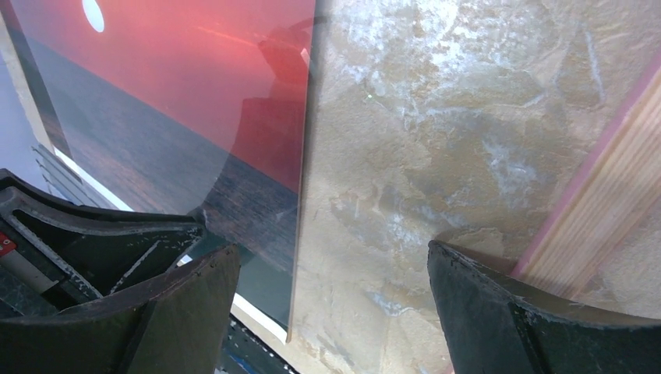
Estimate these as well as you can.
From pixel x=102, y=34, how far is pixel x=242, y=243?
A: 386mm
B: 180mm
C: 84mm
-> B
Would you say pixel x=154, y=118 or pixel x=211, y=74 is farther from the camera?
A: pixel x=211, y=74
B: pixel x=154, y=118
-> B
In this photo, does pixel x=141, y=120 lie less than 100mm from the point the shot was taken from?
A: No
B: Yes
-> A
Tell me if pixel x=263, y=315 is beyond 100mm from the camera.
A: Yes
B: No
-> A
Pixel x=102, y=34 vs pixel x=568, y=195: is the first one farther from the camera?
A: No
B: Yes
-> B
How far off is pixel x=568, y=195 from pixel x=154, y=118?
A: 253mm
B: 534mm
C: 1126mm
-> A
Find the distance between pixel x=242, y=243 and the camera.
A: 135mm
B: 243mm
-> B
